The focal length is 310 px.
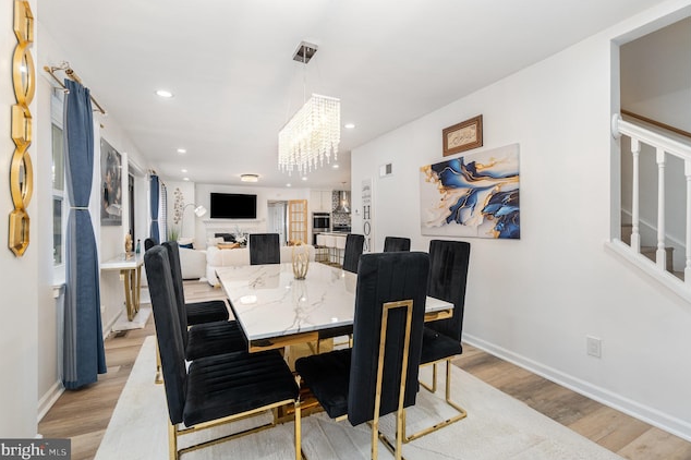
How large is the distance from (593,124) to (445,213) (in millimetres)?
1426

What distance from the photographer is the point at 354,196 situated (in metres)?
5.08

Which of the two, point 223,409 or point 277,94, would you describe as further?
point 277,94

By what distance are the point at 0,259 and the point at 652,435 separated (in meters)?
3.29

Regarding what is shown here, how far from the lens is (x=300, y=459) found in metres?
1.42

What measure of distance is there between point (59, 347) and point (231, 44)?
2.43 meters

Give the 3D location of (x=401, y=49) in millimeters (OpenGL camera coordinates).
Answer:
(404, 1297, -2263)

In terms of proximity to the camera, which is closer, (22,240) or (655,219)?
(22,240)

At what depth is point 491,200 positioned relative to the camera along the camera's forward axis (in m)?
2.81

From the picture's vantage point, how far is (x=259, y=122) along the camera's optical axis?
12.6 ft

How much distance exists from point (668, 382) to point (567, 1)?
2.27 metres

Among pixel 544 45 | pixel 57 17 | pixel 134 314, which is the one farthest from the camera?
pixel 134 314

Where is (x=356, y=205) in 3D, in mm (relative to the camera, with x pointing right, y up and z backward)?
(184, 393, -5025)

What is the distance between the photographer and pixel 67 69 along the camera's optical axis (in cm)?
208

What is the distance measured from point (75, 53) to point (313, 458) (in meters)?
3.10

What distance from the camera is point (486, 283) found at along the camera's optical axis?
116 inches

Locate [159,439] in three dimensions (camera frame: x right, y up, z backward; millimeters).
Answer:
(-1007, -1137, -1696)

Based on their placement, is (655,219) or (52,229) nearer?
(52,229)

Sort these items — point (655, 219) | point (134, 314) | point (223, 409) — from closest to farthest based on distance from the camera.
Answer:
point (223, 409) → point (655, 219) → point (134, 314)

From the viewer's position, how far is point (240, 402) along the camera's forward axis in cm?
127

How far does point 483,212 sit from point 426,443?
196 cm

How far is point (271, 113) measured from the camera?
140 inches

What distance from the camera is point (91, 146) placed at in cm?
237
